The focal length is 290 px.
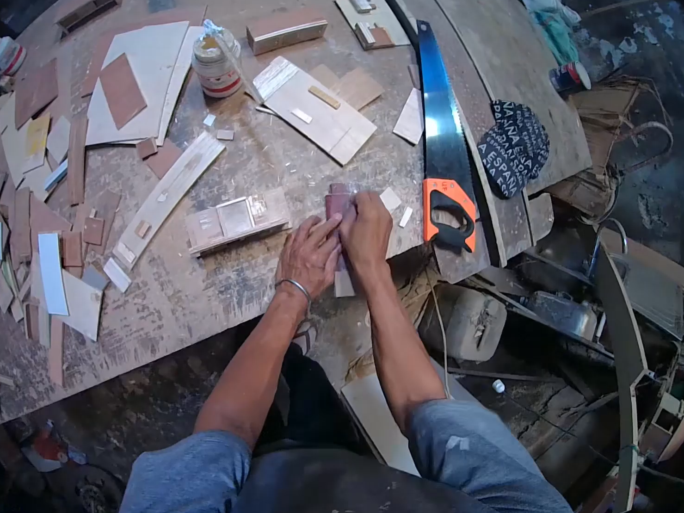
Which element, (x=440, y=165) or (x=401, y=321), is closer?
(x=401, y=321)

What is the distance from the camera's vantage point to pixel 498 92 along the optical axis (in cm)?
59.2

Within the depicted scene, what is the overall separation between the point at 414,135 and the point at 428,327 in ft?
3.17

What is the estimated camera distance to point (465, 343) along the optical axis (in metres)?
1.03

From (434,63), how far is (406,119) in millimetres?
157

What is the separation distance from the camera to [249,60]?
0.43 m

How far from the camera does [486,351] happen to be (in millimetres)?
1067

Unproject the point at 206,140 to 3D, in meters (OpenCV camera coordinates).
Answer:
(-0.229, -0.203, 0.420)

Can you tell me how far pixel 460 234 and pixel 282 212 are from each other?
1.150ft

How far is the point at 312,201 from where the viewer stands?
1.604 feet

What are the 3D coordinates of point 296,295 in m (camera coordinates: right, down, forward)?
(-0.072, 0.062, 0.444)

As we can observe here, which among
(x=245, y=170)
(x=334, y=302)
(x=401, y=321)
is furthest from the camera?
(x=334, y=302)

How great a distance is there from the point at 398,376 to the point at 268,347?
179 millimetres

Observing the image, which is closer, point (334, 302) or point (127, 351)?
point (127, 351)

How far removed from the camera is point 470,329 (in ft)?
3.39

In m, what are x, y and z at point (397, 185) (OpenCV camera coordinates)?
(0.106, -0.137, 0.529)

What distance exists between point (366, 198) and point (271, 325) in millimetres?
237

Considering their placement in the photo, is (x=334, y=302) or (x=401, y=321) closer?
(x=401, y=321)

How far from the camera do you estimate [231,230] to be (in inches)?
17.05

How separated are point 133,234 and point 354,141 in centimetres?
42.7

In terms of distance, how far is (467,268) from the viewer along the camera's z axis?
60.3cm

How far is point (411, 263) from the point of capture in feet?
4.20

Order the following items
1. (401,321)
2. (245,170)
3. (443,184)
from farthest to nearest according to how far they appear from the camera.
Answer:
(443,184), (245,170), (401,321)
